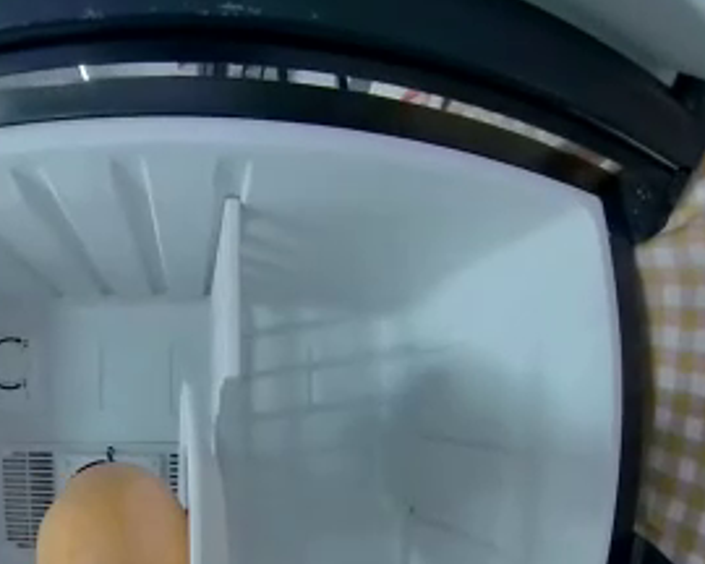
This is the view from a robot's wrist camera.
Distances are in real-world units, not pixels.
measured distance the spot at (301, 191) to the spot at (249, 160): 3 cm
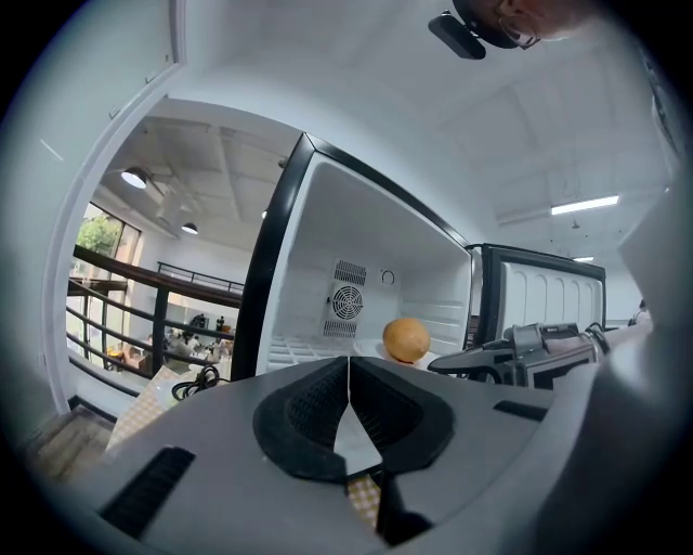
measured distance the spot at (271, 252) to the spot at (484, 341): 39 cm
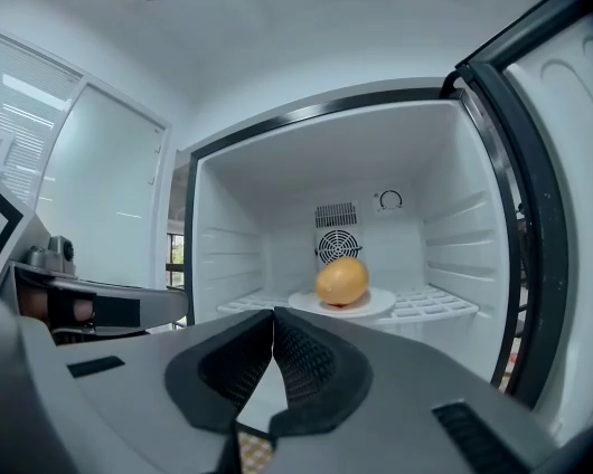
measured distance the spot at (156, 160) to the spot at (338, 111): 178 cm
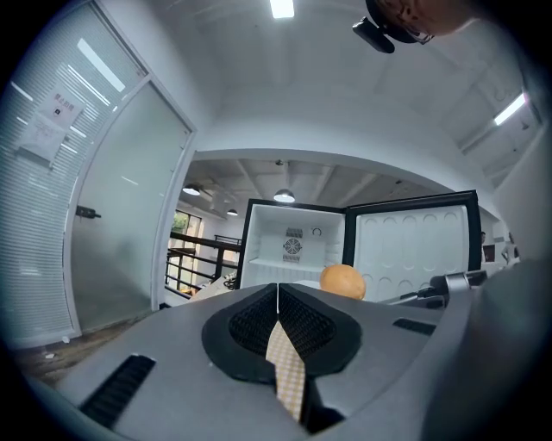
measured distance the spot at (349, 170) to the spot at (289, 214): 342 cm
